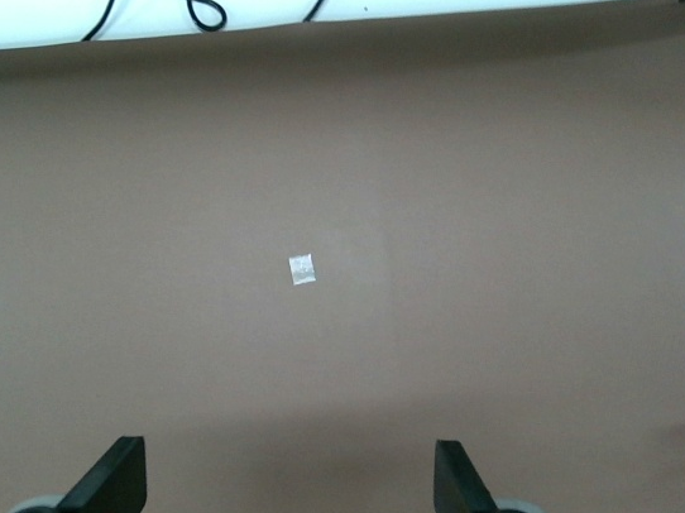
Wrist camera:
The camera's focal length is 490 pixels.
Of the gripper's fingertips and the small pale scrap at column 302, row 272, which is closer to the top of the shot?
the small pale scrap at column 302, row 272
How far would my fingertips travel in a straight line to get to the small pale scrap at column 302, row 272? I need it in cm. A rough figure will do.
37cm
